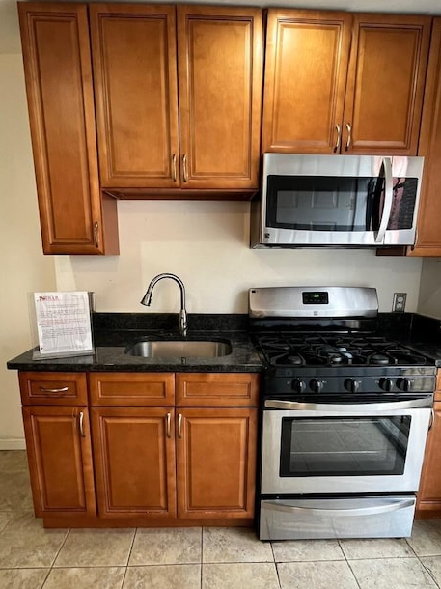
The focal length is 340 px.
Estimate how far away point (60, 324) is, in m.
1.66
